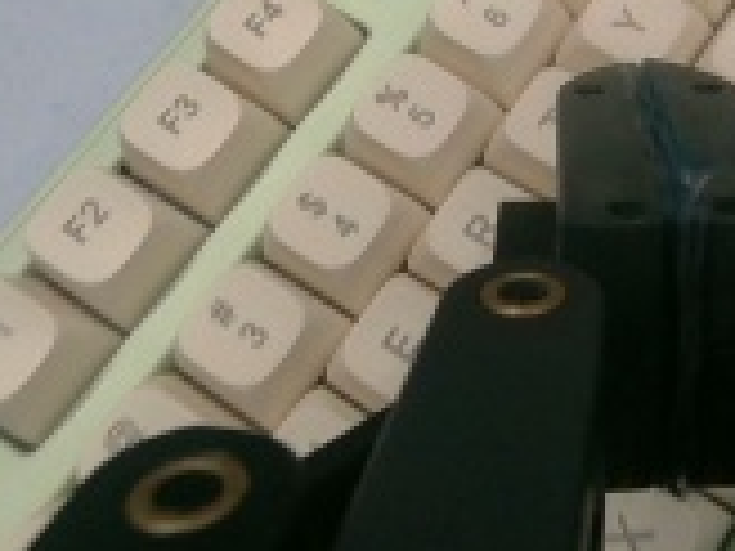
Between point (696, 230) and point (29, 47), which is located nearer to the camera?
point (696, 230)

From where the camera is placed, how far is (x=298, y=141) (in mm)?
148

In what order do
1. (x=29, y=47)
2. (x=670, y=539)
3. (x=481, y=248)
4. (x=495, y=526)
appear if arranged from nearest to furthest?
(x=495, y=526), (x=670, y=539), (x=481, y=248), (x=29, y=47)

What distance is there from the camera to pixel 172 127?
0.145 metres

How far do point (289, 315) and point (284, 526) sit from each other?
0.228 ft

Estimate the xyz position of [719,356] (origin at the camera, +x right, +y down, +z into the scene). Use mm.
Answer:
(31, 7, 81)

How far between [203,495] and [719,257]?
44 mm

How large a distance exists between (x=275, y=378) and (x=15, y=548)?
36mm

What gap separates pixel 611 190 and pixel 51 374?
8.6cm

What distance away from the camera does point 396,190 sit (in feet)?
0.449

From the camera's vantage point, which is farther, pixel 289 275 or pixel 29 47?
pixel 29 47

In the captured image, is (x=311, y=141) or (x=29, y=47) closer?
(x=311, y=141)

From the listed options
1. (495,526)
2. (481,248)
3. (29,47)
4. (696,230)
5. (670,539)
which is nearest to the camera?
(495,526)

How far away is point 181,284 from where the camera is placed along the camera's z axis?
0.145m

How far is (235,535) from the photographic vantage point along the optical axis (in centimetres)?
6.3

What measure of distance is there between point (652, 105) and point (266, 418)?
0.213ft

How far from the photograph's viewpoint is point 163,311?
0.144 metres

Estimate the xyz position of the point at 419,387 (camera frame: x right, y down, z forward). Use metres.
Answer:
(0.004, 0.008, 0.069)

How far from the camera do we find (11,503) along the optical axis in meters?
0.142

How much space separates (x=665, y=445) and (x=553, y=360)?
2.3 cm

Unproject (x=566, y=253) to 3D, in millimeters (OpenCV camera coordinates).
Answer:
(17, -2, 82)

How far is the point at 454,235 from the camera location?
0.132m

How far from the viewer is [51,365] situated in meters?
0.140
